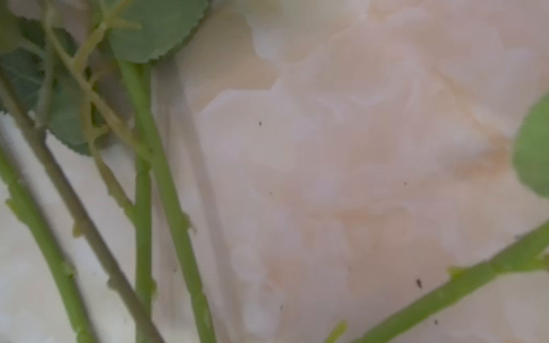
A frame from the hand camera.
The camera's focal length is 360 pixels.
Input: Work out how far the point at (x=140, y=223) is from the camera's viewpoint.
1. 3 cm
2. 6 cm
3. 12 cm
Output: 3
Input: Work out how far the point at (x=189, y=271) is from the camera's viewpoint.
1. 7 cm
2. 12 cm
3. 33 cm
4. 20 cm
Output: 2
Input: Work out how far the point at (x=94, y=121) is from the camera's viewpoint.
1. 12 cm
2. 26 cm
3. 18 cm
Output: 1
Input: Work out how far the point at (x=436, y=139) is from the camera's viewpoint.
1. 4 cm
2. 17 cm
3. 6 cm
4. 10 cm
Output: 4
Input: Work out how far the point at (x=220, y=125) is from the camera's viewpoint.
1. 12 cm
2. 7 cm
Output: 1
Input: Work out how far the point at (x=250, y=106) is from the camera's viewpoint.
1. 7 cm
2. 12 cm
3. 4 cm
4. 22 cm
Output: 2
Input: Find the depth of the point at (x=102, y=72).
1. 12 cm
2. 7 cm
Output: 1
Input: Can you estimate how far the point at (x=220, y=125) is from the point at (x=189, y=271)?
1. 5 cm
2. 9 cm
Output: 1
